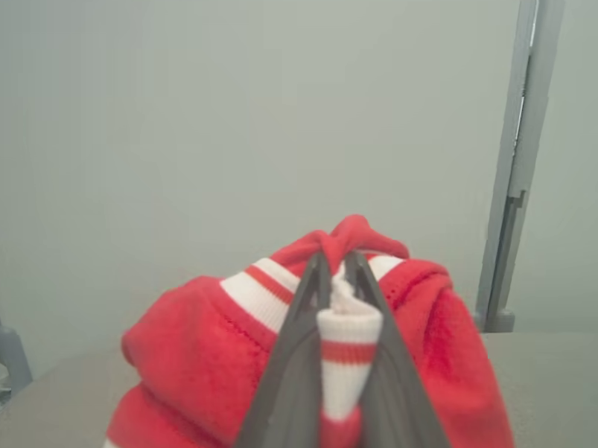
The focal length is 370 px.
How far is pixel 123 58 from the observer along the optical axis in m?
0.615

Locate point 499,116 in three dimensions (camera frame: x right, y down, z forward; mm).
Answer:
(361, -196, 624)

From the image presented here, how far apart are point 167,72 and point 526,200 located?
0.682 meters

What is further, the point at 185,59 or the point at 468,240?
the point at 468,240

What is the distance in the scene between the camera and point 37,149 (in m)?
0.656

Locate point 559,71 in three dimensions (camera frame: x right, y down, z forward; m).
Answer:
(0.460, -0.274, 0.594)

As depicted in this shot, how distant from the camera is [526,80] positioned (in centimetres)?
61.3

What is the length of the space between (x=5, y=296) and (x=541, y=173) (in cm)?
105.1

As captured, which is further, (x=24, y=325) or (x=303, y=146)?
(x=24, y=325)

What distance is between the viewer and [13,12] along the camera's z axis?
0.596 meters

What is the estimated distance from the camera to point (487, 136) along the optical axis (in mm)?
635

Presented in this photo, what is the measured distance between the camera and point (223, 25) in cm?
59.9

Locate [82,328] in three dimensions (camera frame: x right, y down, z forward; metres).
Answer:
(-0.425, 0.208, 0.756)

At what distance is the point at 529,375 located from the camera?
14.29 inches

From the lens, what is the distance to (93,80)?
624 millimetres

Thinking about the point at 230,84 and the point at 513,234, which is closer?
the point at 230,84

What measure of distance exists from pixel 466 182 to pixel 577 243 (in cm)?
28.2

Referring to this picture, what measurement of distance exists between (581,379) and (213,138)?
627mm

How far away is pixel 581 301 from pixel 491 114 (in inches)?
18.27

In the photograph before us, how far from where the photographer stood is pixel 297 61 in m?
0.612

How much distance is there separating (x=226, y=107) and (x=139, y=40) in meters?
0.161
